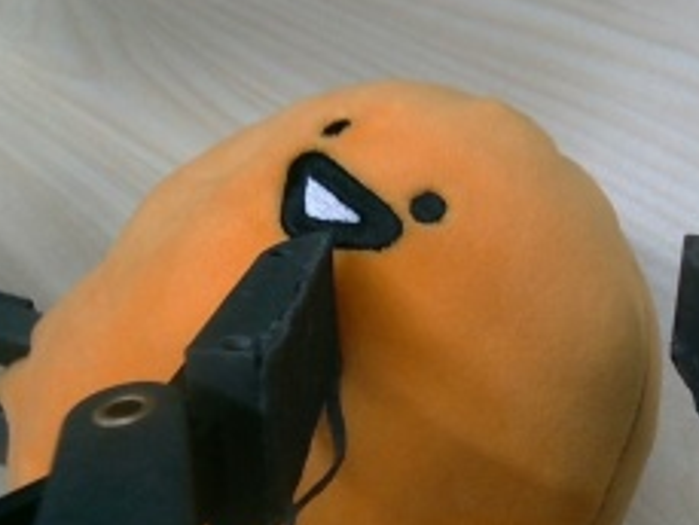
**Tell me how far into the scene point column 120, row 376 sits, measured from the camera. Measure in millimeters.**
109

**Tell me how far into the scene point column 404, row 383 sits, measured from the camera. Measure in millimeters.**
96

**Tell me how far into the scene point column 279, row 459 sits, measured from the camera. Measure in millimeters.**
74

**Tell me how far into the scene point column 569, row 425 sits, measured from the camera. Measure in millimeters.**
93

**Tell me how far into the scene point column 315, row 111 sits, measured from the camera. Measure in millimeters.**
127

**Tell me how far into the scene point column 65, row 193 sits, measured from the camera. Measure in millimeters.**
284

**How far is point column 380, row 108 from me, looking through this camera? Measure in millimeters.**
120

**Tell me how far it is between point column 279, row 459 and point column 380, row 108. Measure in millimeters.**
68

